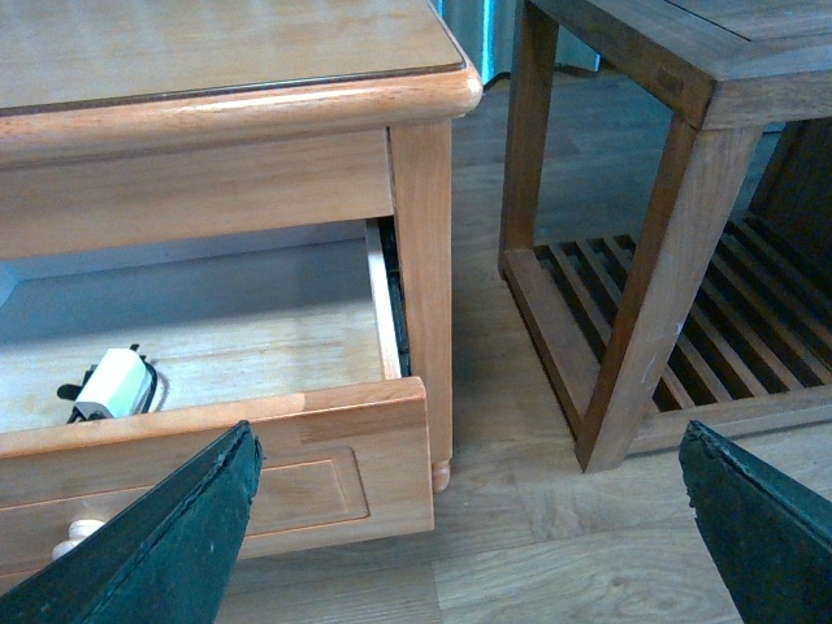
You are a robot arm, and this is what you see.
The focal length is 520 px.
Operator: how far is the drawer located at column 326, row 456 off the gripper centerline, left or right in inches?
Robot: Just about 2.1 inches to the left.
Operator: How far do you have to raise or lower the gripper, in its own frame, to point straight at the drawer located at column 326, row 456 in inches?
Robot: Moving 4.7 inches down aligns it.
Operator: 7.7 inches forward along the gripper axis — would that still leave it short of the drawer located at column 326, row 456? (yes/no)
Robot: no
